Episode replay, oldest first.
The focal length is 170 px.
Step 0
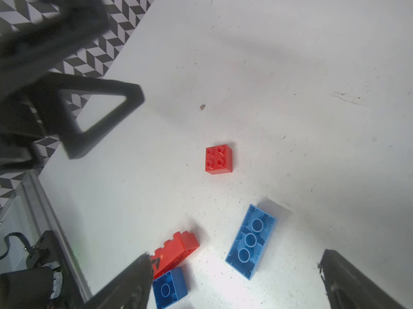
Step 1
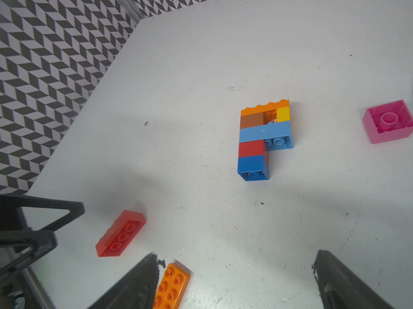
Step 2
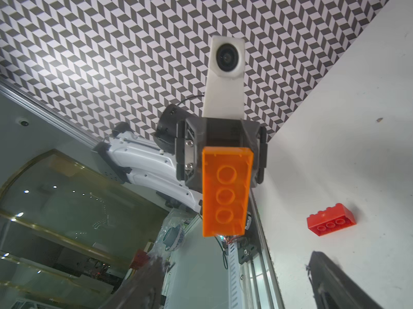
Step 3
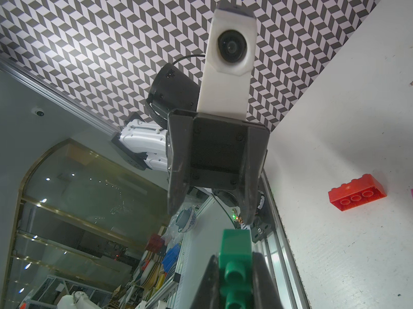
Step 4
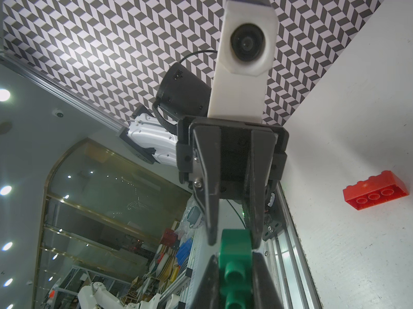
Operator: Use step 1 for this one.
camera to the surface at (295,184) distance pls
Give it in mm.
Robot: approx. 186 millimeters
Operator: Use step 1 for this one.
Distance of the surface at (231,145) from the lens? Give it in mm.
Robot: approx. 249 millimeters
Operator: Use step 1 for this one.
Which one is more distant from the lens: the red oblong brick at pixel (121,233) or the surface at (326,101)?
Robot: the red oblong brick at pixel (121,233)
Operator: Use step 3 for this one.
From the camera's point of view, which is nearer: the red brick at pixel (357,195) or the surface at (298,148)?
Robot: the red brick at pixel (357,195)
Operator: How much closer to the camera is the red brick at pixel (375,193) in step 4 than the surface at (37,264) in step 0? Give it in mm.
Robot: 126 millimeters
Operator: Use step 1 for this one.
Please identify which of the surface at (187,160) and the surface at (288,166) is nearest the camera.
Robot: the surface at (288,166)
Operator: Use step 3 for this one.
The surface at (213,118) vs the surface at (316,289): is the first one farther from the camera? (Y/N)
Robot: N
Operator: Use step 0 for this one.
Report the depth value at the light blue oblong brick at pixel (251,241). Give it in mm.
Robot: approx. 179 millimeters
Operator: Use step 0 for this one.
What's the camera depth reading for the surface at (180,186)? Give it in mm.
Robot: approx. 254 millimeters
